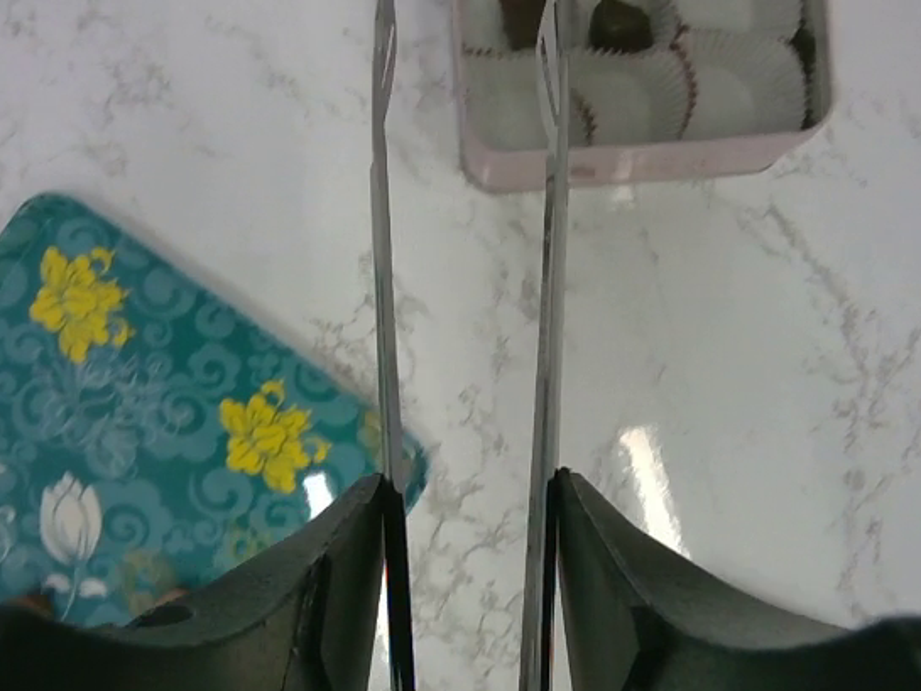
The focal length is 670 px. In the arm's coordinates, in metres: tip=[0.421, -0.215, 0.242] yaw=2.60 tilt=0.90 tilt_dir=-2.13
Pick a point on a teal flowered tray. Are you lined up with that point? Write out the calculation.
Teal flowered tray: at (130, 440)
Spot straight below the gripper: (469, 448)
Error right in the image: about -0.189 m
Error up in the image: about 0.006 m
Image right, in the arm's axes = (cos(yaw), sin(yaw)) = (cos(2.60), sin(2.60)) = (-0.857, 0.516)
Image up, in the arm's axes = (-sin(yaw), cos(yaw)) = (-0.516, -0.857)
Move = error right * image right + error up * image up = -0.189 * (-0.857, 0.516) + 0.006 * (-0.516, -0.857) = (0.159, -0.103) m
Target = tip + move = (0.421, -0.215) + (0.159, -0.103) = (0.580, -0.318) m
Distance to move = sqrt(0.159^2 + (-0.103)^2) = 0.189 m
Lined up (within 0.02 m)? 0.189 >= 0.02, so no
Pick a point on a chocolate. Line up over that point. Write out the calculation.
Chocolate: at (619, 24)
Spot straight below the gripper: (469, 448)
Error right in the image: about 0.080 m
Error up in the image: about 0.222 m
Image right, in the arm's axes = (cos(yaw), sin(yaw)) = (cos(2.60), sin(2.60)) = (-0.857, 0.516)
Image up, in the arm's axes = (-sin(yaw), cos(yaw)) = (-0.516, -0.857)
Move = error right * image right + error up * image up = 0.080 * (-0.857, 0.516) + 0.222 * (-0.516, -0.857) = (-0.183, -0.149) m
Target = tip + move = (0.421, -0.215) + (-0.183, -0.149) = (0.238, -0.364) m
Distance to move = sqrt((-0.183)^2 + (-0.149)^2) = 0.236 m
Lined up to begin with (within 0.02 m)? 0.236 >= 0.02, so no
